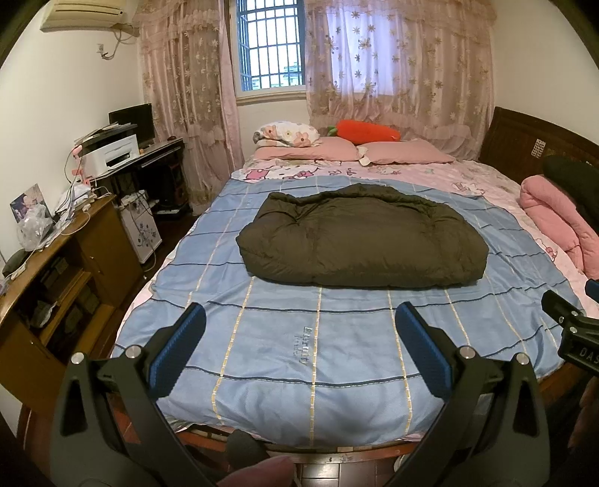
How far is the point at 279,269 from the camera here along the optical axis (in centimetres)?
49.5

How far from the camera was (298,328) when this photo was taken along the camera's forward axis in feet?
1.39

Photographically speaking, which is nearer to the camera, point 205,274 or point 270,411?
point 270,411

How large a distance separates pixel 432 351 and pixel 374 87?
1.82m

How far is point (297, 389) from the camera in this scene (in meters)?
0.31

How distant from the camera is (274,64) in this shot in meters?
1.98

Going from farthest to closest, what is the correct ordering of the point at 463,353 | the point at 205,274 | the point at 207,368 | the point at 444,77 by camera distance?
the point at 444,77, the point at 205,274, the point at 207,368, the point at 463,353

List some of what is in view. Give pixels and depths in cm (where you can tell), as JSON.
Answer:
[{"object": "dark olive padded coat", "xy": [361, 240], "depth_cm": 48.1}, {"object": "wooden desk", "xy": [56, 270]}, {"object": "orange carrot cushion", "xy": [369, 131], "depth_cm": 149.2}, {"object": "blue checked bedspread", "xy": [300, 356], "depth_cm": 36.9}]

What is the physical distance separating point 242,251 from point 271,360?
0.26 m

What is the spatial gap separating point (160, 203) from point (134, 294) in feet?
3.05

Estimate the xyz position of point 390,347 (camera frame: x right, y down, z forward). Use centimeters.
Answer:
(16.7, 20.4, 36.8)

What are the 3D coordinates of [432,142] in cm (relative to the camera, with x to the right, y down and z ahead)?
(108.5, -77.6, 153.7)

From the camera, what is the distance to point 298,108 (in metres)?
1.58

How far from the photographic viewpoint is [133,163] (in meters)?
1.14

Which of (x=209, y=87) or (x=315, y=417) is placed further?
(x=209, y=87)

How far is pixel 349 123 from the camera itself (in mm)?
1518

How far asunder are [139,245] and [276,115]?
54.94 inches

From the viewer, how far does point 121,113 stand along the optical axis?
119.0cm
